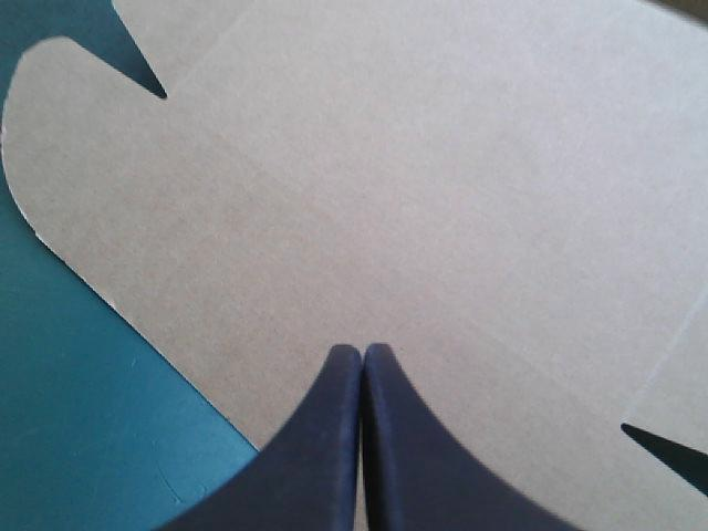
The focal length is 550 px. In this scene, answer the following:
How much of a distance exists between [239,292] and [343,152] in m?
0.113

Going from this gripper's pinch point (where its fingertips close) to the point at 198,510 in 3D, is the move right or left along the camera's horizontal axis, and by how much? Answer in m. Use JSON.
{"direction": "left", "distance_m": 0.019}

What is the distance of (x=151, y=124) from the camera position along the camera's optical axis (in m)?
0.340

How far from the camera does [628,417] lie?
247 mm

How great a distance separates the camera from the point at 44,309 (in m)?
0.267

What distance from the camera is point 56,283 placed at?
0.902 ft

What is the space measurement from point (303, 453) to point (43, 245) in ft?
0.861

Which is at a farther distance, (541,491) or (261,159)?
(261,159)

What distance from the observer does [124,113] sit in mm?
344

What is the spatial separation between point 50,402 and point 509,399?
0.205m

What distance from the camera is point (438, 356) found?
26.5cm

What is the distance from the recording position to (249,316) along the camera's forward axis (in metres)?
0.272

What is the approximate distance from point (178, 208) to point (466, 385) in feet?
0.590

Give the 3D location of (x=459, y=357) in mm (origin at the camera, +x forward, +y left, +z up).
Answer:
(264, -51, -57)

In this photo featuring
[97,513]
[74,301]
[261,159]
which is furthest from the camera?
[261,159]

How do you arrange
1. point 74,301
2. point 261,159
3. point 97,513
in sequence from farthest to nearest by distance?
point 261,159 → point 74,301 → point 97,513

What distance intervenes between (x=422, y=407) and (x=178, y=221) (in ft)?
0.785

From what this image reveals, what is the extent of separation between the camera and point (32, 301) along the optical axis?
0.269m

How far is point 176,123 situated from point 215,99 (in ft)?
0.102

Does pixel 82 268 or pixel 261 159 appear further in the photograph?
pixel 261 159

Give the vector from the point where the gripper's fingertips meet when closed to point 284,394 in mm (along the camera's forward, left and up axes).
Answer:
(129, 33, -39)

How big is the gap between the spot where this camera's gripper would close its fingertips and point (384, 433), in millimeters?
40

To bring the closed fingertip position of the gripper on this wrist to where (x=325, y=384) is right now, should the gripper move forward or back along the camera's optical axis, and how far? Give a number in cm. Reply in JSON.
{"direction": "back", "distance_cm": 2.4}

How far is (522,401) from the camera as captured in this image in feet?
0.831

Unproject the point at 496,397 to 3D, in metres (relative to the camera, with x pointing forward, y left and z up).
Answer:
(0.254, -0.066, -0.073)

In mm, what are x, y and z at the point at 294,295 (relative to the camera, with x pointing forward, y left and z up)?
(280, 30, -29)

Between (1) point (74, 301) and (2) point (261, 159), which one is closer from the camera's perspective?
(1) point (74, 301)
